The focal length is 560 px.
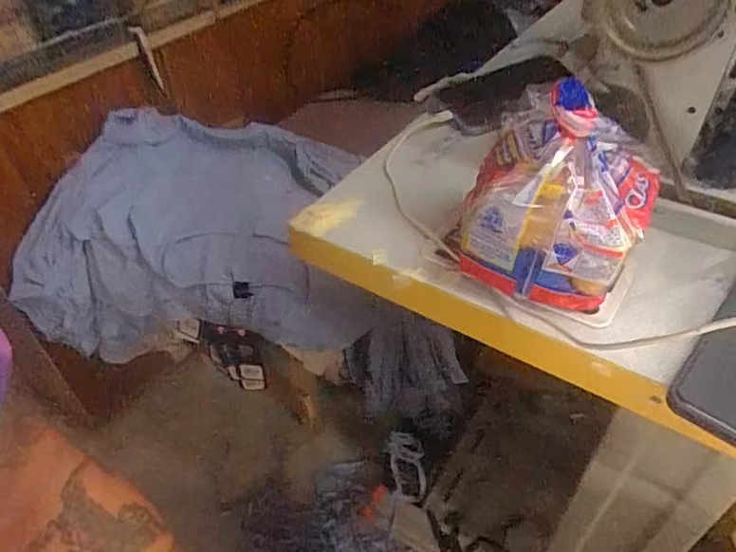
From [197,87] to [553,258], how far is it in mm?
953

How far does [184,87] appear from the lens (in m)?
1.15

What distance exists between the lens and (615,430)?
1.722 ft

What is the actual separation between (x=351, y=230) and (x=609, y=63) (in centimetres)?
26.2

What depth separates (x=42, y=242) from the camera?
821 mm

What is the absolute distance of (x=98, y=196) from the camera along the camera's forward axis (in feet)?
2.60

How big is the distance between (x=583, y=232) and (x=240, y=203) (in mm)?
545

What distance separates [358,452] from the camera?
1084 millimetres

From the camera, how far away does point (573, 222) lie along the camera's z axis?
0.35 meters

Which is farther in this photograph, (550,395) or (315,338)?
(550,395)

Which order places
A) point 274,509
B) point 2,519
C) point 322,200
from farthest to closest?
point 274,509
point 322,200
point 2,519

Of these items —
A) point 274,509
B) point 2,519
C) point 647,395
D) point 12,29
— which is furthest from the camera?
point 274,509

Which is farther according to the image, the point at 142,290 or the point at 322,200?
the point at 142,290

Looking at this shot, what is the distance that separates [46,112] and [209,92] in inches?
15.86

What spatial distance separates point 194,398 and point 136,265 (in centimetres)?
44.3

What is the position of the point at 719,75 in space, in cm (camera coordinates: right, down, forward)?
(28.1, -16.1, 44.7)

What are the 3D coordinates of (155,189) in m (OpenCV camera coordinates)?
(-0.305, -0.124, 0.798)

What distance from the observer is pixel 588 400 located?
1117 mm

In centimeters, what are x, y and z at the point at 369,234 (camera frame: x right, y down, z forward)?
(0.1, -3.4, 46.3)

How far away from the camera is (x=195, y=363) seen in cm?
115.5

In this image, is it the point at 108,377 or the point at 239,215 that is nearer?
the point at 239,215

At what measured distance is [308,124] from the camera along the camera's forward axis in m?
1.09

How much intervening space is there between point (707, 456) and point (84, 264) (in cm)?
80.7
